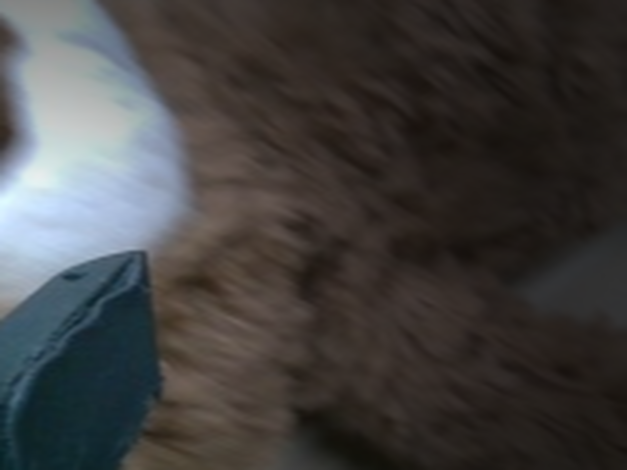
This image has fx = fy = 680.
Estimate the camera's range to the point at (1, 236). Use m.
0.112
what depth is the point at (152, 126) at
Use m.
0.128
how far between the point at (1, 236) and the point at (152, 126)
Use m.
0.033
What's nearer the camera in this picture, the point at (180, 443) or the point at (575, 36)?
point at (180, 443)
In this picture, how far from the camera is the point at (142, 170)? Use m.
0.125
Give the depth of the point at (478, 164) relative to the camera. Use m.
0.157
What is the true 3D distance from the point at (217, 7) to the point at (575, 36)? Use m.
0.083
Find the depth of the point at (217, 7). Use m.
0.149
